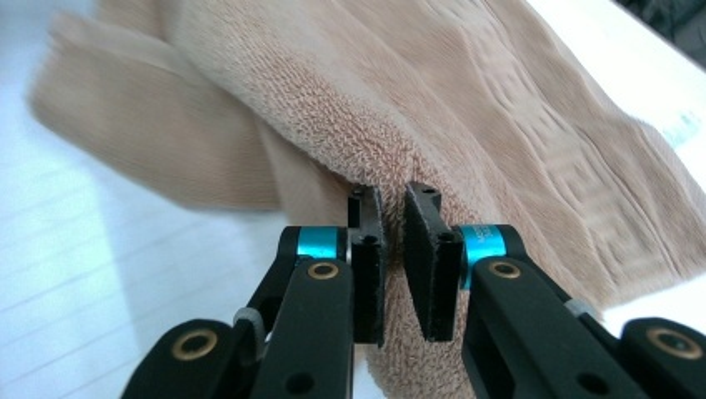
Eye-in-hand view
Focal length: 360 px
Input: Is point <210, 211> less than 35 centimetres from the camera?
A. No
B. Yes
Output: B. Yes
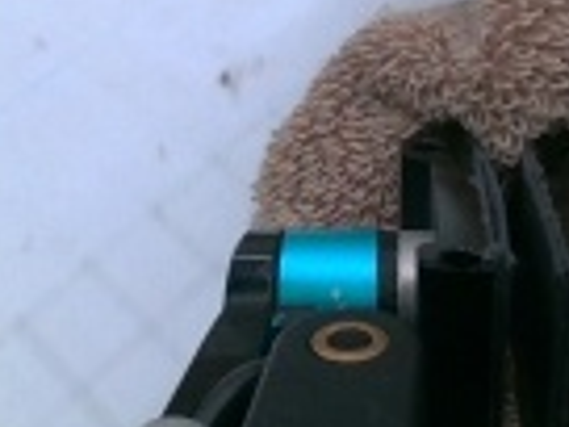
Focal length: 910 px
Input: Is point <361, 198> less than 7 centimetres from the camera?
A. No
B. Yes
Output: A. No
